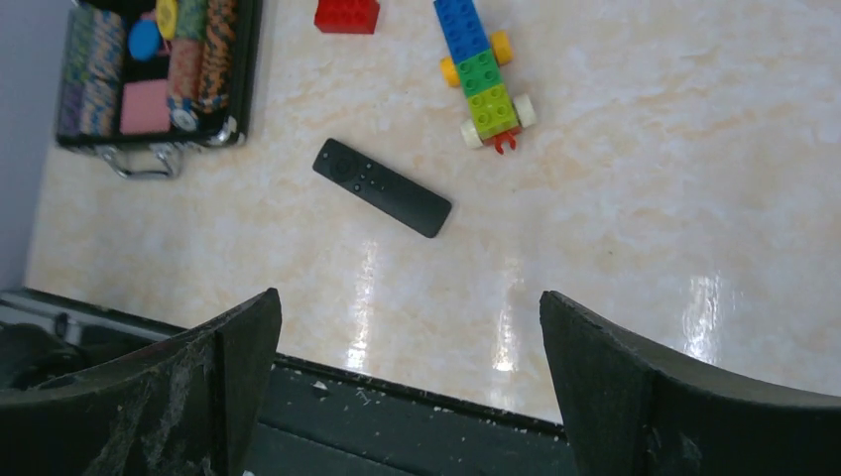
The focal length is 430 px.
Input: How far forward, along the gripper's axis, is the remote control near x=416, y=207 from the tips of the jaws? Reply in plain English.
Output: Ignoring sideways offset, the remote control is ahead of the fingertips along the gripper's axis by 19.6 cm.
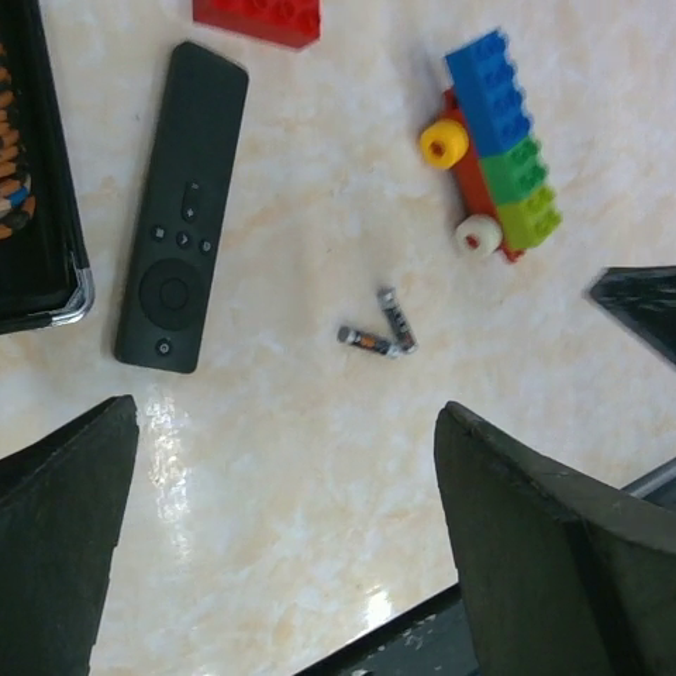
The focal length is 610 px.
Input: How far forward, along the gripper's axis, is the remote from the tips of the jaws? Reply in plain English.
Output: Ignoring sideways offset, the remote is ahead of the fingertips along the gripper's axis by 13.9 cm.
